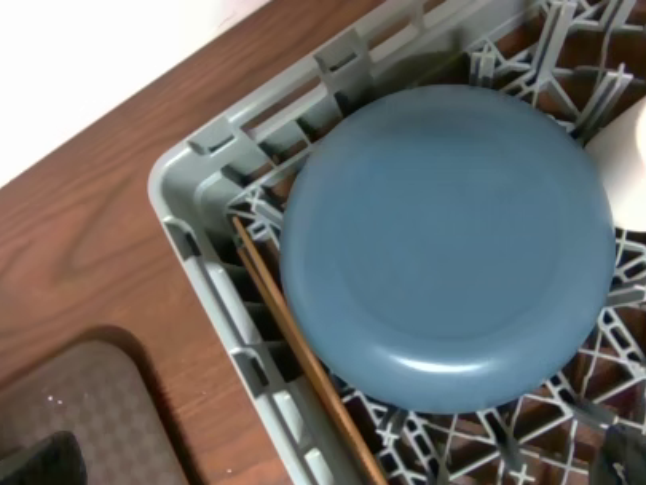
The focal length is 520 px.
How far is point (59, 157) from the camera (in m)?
0.467
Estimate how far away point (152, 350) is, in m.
0.429
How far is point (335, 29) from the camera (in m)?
0.418
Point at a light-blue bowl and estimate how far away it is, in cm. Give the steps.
Location: (450, 236)
Edge pixels: (283, 249), (613, 249)
Size in pixels = 613 - 283 = 330 px
Physical size ~ 17.7 cm
Depth = focal length * physical size / size in pixels = 520 * 17.7 / 330 = 27.9 cm
